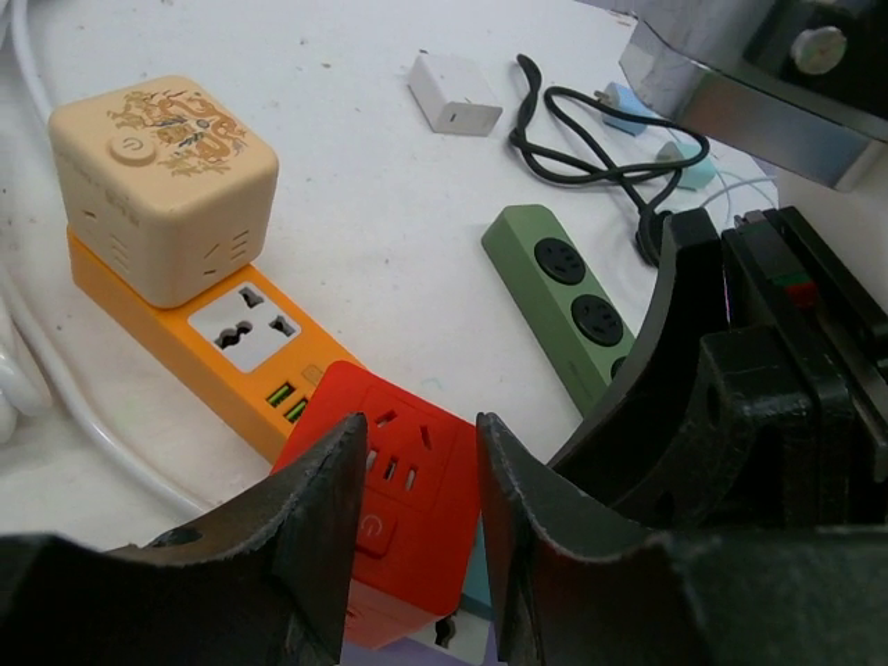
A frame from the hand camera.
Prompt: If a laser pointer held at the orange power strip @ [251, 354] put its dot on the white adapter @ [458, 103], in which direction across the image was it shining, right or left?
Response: right

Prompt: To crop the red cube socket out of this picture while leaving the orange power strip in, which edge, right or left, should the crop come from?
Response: right

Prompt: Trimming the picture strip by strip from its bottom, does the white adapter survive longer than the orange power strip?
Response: yes

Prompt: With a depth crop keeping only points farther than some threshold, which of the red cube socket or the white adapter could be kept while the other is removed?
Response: the white adapter

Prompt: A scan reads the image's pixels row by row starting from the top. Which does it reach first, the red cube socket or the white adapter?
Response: the white adapter

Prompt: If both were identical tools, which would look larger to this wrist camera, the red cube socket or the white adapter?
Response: the red cube socket

